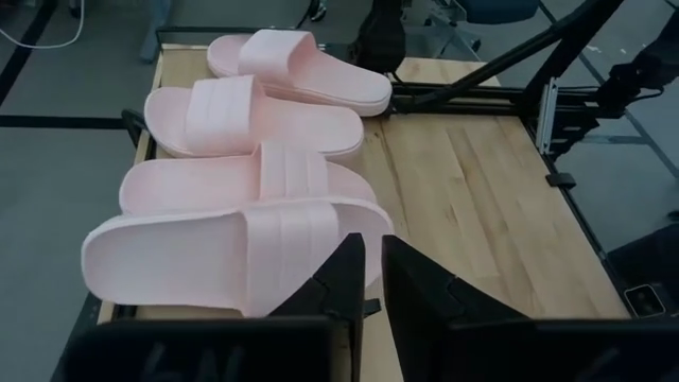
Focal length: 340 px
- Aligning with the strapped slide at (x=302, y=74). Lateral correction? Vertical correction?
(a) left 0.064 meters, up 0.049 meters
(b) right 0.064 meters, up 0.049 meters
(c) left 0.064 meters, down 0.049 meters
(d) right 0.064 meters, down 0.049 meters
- a
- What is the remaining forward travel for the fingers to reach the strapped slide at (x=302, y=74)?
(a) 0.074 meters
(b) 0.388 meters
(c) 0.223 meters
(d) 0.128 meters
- b
